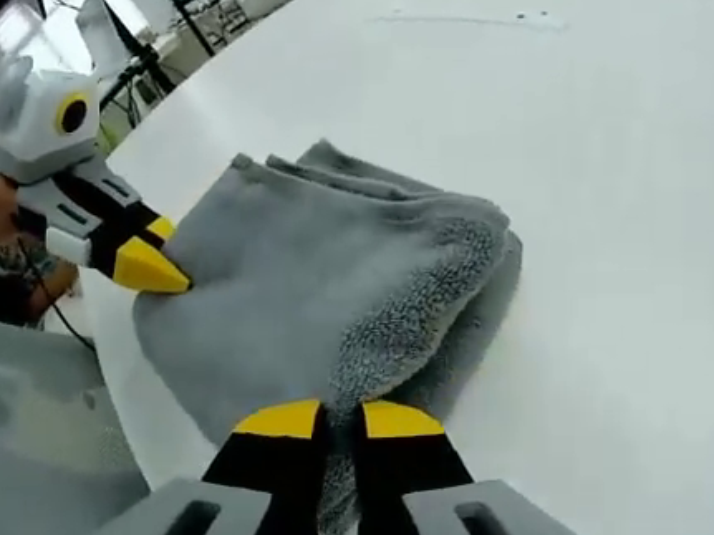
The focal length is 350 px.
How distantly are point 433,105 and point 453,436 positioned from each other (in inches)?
10.34

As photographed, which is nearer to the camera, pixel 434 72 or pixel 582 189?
pixel 582 189

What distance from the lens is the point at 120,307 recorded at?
30.9 cm

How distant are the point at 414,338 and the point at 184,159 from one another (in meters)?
0.43

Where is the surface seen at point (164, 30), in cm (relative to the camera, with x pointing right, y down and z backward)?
(-160.0, -201.4, -214.7)

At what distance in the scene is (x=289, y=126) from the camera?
0.35 m

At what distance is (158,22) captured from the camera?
9.477 feet

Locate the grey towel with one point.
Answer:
[328, 280]

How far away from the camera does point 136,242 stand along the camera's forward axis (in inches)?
7.07

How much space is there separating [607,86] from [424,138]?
18.3 centimetres

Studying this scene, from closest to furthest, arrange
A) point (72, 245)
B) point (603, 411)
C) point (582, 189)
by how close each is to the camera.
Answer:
1. point (603, 411)
2. point (72, 245)
3. point (582, 189)

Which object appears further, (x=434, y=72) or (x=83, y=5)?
(x=83, y=5)

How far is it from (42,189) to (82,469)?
0.21 m

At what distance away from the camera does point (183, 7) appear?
134.2cm

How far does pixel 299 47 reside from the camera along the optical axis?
49.6cm

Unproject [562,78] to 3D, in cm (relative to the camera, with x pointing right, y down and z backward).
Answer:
(19.2, -16.6, -24.5)

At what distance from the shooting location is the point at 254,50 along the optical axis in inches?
23.16

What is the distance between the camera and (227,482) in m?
0.07
